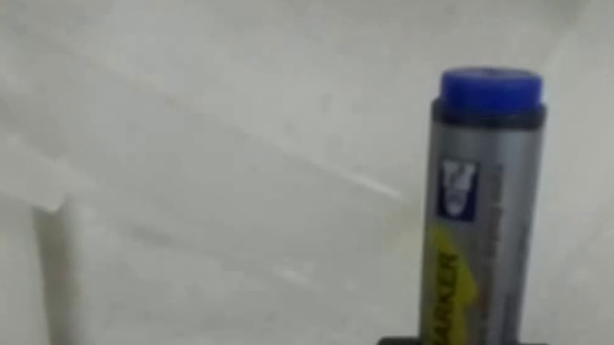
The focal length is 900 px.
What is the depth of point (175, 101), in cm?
27.2
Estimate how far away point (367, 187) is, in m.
0.286
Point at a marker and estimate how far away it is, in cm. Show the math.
Position in the image: (485, 132)
Edge pixels: (422, 279), (522, 291)
Size in pixels = √((522 - 422)² + (291 - 279)²) = 101 px
Real size ≈ 1.7 cm
Depth = focal length × real size / size in pixels = 900 × 1.7 / 101 = 15.1 cm
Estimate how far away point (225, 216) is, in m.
0.291
